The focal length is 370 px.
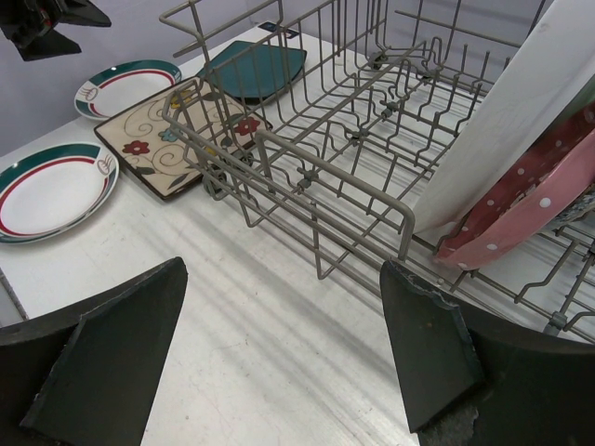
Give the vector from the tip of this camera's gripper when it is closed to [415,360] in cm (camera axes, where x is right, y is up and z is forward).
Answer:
(4.2, -2.4, -3.8)

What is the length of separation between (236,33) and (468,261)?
811 millimetres

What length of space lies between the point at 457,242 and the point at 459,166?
0.135m

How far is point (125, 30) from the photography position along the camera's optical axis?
2.291ft

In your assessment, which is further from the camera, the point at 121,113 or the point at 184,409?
the point at 121,113

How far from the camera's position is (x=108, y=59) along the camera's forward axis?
70.3 cm

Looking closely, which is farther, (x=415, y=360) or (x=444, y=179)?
(x=444, y=179)

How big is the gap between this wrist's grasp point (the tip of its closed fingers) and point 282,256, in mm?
293

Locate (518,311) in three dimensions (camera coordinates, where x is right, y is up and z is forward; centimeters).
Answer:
(22.2, -8.4, 36.3)

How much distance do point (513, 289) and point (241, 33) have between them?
817 mm

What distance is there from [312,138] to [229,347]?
0.337 metres

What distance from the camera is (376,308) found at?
15.39 inches

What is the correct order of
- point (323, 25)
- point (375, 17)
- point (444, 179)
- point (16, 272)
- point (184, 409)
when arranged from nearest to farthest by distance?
point (444, 179) → point (184, 409) → point (16, 272) → point (375, 17) → point (323, 25)

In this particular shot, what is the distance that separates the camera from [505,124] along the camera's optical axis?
0.215 meters

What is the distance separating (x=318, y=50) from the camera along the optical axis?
74.7 cm

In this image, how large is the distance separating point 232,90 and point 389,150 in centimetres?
31.4

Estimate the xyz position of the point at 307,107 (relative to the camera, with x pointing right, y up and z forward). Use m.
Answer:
(0.016, 0.200, 0.599)

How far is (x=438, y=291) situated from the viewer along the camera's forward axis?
4.34 inches

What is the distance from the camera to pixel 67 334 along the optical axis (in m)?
0.072

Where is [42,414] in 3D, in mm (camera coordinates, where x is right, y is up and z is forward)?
(-47, -34, 66)

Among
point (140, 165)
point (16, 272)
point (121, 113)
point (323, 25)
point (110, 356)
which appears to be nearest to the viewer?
point (110, 356)

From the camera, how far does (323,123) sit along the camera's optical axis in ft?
1.750

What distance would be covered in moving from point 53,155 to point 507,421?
0.684m

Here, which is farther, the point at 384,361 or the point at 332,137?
the point at 332,137

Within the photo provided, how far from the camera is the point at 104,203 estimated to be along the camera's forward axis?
0.521 meters

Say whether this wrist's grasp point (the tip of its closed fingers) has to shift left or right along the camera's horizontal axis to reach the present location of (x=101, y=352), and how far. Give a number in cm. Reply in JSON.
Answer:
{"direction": "left", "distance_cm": 3.9}

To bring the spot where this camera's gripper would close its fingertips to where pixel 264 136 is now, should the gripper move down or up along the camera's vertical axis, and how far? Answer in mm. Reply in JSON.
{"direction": "up", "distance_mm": 84}
